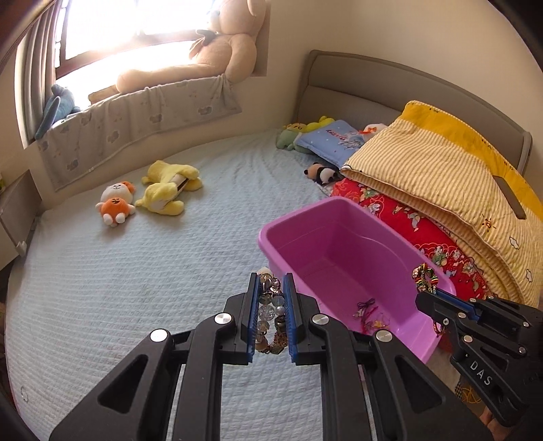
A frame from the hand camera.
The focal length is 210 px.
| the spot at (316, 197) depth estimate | 76 cm |
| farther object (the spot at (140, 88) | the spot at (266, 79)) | The spot at (266, 79) |
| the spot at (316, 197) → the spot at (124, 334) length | 75 cm |
